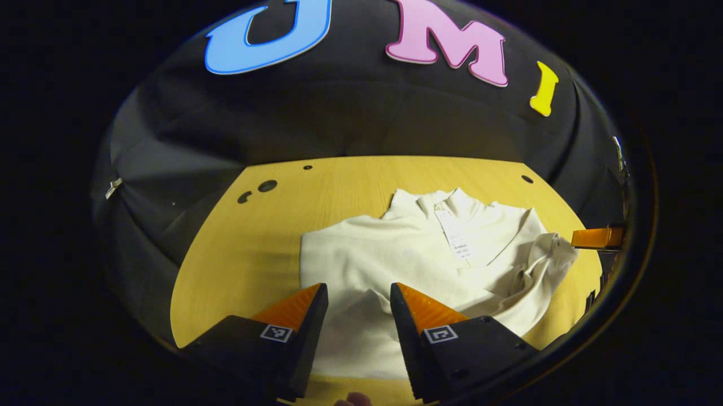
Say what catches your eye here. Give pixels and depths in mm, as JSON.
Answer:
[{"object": "white paper tag", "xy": [456, 237], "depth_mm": 273}, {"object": "collar", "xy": [434, 200], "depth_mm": 360}, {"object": "cream garment", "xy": [395, 254], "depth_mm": 238}, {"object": "yellowish wooden table", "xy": [253, 242], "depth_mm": 290}]

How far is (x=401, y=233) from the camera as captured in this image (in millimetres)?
272

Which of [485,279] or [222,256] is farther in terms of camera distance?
[222,256]

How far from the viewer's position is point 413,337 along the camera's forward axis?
68 millimetres

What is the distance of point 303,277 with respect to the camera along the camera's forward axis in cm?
23.0

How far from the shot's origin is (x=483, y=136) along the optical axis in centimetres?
42.9

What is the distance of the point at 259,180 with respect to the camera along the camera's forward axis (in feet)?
1.505

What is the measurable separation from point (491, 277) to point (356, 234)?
9.02 inches

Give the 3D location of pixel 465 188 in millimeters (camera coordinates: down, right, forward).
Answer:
(-53, 269, 405)

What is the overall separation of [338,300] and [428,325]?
0.155 meters

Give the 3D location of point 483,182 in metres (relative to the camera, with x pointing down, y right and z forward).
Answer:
(-0.077, 0.348, 0.425)

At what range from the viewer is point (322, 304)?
11.5 centimetres

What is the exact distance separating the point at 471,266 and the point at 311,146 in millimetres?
496

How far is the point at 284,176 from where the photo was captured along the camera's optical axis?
46.3 cm

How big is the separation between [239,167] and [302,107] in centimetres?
33.1

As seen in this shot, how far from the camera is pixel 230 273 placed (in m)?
0.233

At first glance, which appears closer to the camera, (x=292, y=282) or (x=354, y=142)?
(x=292, y=282)

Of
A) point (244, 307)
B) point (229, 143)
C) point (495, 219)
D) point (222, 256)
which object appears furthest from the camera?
point (229, 143)
